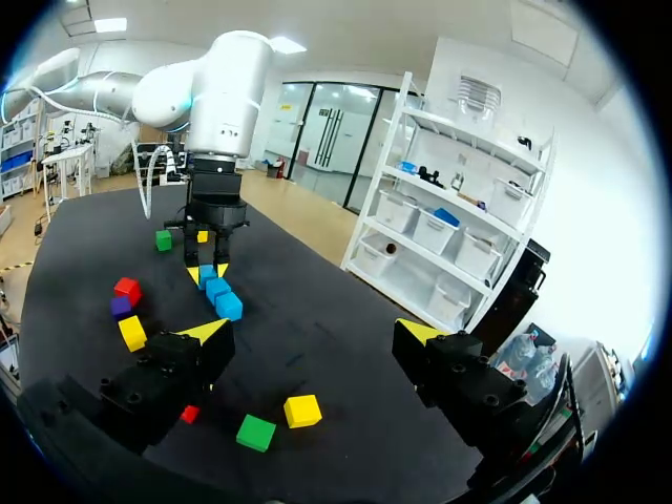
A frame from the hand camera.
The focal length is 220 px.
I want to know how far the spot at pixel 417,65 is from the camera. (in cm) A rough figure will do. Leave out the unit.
204

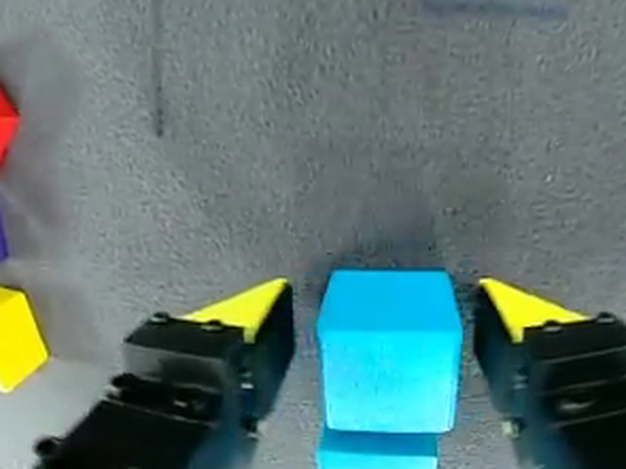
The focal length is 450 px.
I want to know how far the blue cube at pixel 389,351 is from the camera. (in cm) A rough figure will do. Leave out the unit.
9

